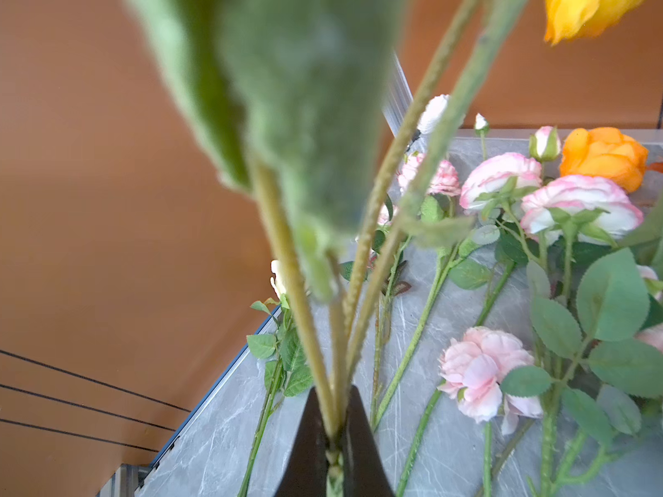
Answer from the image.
<question>Depth to pixel <128, 409>, please. (Unit: cm)</question>
<answer>43.1</answer>
<question>Depth estimate for pixel <139, 50>, please. (Unit: cm)</question>
<answer>31.0</answer>
<question>how far away is pixel <399, 464> from the camera in this shot
(Unit: cm)</question>
<answer>24.4</answer>
<question>Given 10 centimeters, is pixel <610, 196> nearer the camera than that? Yes or no?</question>
<answer>no</answer>
